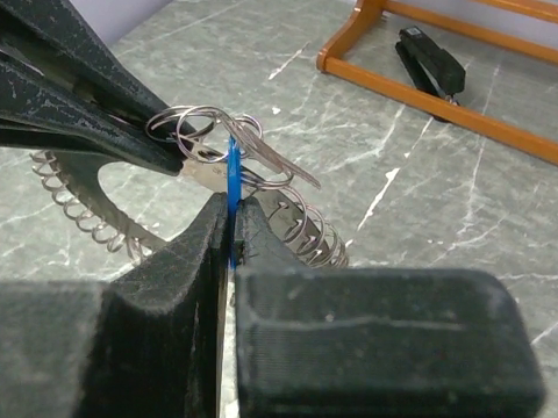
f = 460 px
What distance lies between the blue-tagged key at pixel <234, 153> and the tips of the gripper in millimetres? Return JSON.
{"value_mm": 22}

